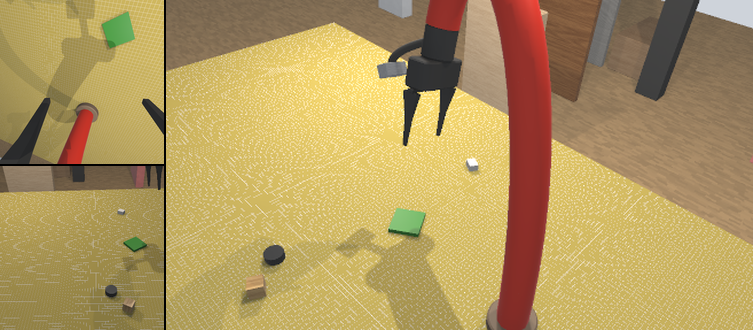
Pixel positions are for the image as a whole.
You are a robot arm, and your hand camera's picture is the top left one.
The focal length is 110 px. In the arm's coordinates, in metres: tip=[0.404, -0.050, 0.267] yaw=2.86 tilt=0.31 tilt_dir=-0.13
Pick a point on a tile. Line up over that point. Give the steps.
Tile: at (118, 30)
Where the gripper would land: (113, 47)
Offset right in the image ~ 0.006 m
Offset up in the image ~ 0.044 m
Image right, in the arm's axes = (cos(yaw), sin(yaw)) = (cos(2.86), sin(2.86)) = (-0.961, 0.278)
Image up, in the arm's axes = (-sin(yaw), cos(yaw)) = (-0.278, -0.961)
Move = offset right * image right + offset up * image up = 0.006 * (-0.961, 0.278) + 0.044 * (-0.278, -0.961) = (-0.018, -0.041) m
New position = tip + move = (0.404, -0.050) + (-0.018, -0.041) = (0.386, -0.091) m
Distance to move = sqrt((-0.018)**2 + (-0.041)**2) = 0.045 m
Already lined up (within 0.02 m)? 0.045 >= 0.02, so no
